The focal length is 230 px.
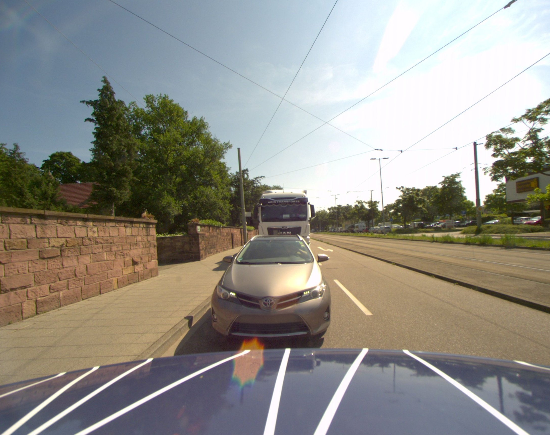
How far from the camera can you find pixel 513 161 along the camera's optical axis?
56.0 feet

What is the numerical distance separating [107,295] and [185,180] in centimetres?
2967

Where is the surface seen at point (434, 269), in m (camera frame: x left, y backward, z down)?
(-5.76, -7.79, 1.88)

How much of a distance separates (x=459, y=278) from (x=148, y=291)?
8.90 metres

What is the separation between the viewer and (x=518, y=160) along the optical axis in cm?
1692

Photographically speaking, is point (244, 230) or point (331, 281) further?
point (244, 230)

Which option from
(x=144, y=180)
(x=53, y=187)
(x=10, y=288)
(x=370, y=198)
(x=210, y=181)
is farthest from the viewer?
(x=370, y=198)

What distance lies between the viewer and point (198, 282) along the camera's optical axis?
24.6 ft

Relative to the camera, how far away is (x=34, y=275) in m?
4.43

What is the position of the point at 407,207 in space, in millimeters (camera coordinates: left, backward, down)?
(-24491, -41016, -1719)

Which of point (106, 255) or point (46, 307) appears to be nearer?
point (46, 307)

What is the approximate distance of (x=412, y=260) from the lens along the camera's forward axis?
32.9 ft

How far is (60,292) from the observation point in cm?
485

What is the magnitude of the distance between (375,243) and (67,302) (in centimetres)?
2050

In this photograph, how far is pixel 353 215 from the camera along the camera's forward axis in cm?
6429

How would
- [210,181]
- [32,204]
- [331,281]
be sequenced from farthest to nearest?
1. [210,181]
2. [32,204]
3. [331,281]

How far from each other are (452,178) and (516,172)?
19860mm

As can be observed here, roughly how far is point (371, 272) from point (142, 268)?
7901 millimetres

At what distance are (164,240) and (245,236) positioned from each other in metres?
11.9

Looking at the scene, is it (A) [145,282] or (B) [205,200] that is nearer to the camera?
(A) [145,282]

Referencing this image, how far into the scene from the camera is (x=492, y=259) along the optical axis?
29.2 ft

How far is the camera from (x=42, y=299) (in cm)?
449

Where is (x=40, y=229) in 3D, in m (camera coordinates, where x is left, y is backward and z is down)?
(4.43, -4.64, 0.24)
